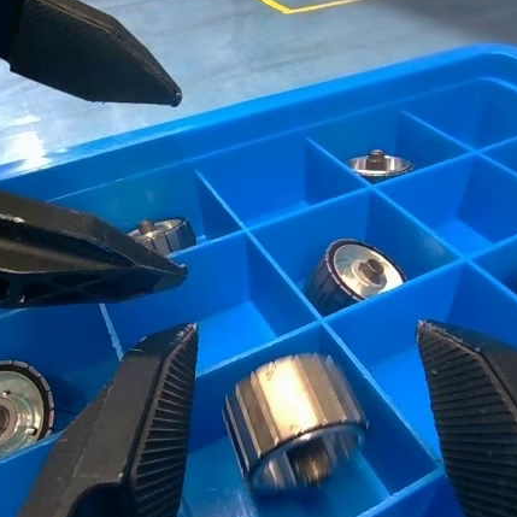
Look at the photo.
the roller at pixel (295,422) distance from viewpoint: 12.4 cm
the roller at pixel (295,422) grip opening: 3.7 cm
